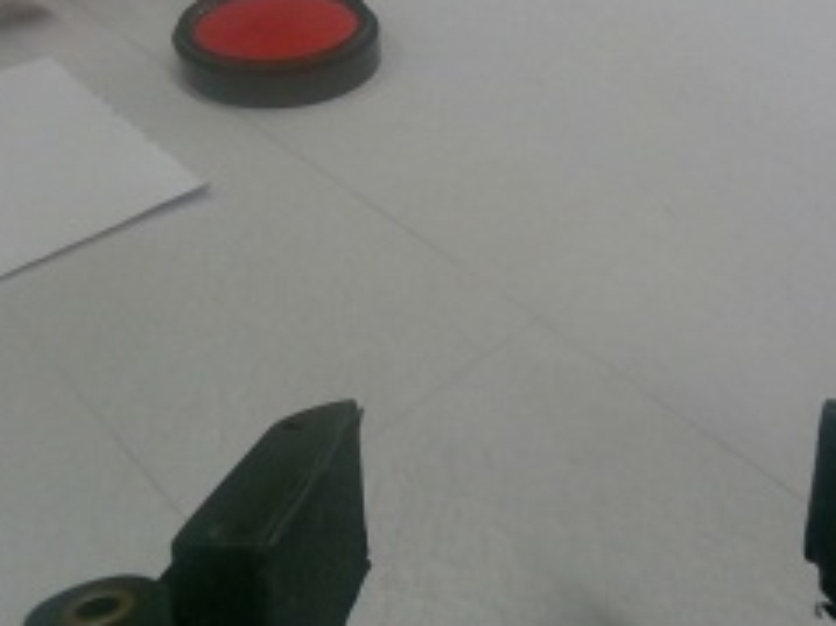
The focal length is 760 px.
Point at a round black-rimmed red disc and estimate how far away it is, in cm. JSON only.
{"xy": [278, 50], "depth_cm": 24.7}
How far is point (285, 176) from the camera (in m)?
0.22
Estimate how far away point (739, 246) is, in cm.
21.0
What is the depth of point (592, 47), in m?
0.28
